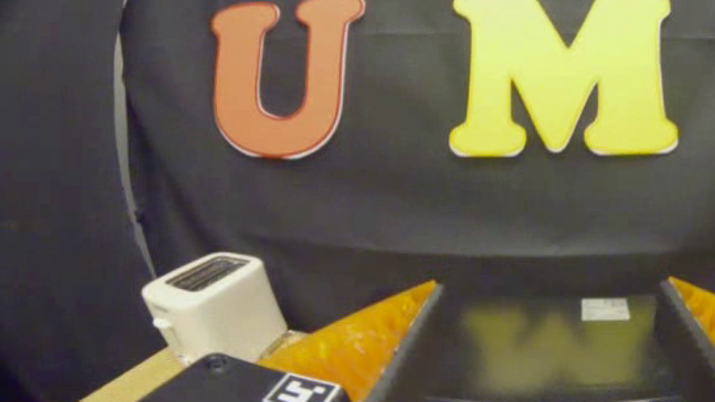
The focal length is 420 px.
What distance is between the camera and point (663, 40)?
448 millimetres

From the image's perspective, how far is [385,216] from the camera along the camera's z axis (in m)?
0.67

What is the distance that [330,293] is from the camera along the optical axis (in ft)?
2.45

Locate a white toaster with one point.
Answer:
(212, 305)

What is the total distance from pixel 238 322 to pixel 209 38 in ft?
1.86

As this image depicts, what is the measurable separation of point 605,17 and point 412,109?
33.4 centimetres

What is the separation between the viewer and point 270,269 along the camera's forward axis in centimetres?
79.0

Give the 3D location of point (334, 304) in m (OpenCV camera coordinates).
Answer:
(-0.057, 0.210, 0.751)

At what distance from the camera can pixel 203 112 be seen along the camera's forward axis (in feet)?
2.56

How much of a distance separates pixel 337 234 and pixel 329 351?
59.5cm

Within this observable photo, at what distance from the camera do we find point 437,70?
595 millimetres

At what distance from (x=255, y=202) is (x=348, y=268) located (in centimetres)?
21.3

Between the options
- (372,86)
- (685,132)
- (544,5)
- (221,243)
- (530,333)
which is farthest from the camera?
(221,243)

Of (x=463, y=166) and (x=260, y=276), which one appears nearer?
(x=463, y=166)

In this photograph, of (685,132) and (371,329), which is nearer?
(371,329)

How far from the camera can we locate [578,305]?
1.358 ft

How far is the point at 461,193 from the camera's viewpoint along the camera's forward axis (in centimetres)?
61.6

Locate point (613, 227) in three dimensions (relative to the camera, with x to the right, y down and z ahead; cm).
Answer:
(36.2, 5.6, 53.5)
